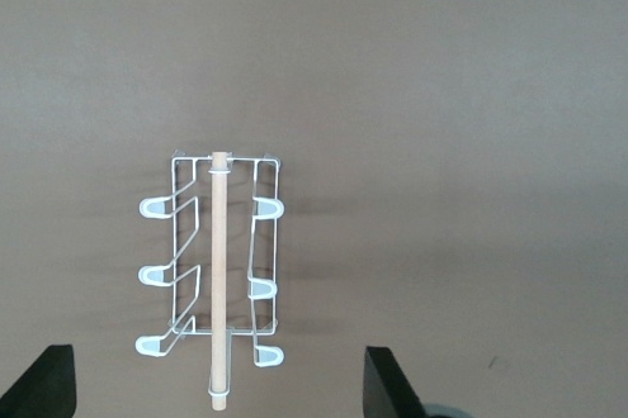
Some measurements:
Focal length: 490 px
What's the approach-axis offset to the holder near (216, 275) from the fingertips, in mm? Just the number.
291
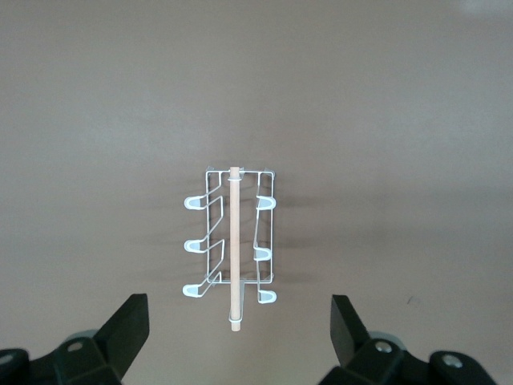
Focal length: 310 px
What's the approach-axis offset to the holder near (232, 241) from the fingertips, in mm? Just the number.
288
